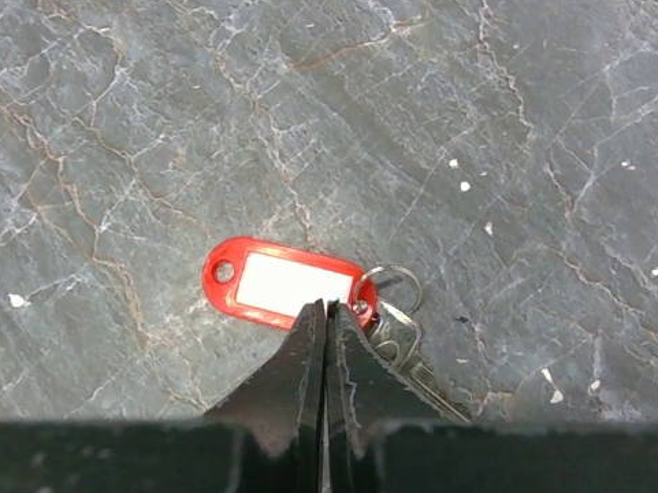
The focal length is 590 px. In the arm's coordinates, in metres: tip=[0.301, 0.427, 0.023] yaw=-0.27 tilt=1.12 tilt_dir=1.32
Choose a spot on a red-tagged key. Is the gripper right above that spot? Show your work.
Red-tagged key: at (282, 281)
Where the gripper would land: (328, 320)
Gap right in the image ~ -0.013 m
Gap up in the image ~ 0.010 m
Image right, in the arm's axes = (cos(yaw), sin(yaw)) = (cos(-0.27), sin(-0.27)) = (0.964, -0.267)
Image up, in the arm's axes = (-sin(yaw), cos(yaw)) = (0.267, 0.964)
Move = gap right * image right + gap up * image up = -0.013 * (0.964, -0.267) + 0.010 * (0.267, 0.964) = (-0.010, 0.013) m
Target = tip + move = (0.301, 0.427) + (-0.010, 0.013) = (0.291, 0.440) m
Distance to move = sqrt((-0.010)**2 + 0.013**2) = 0.016 m
Lined up (within 0.02 m)? 0.016 < 0.02, so yes
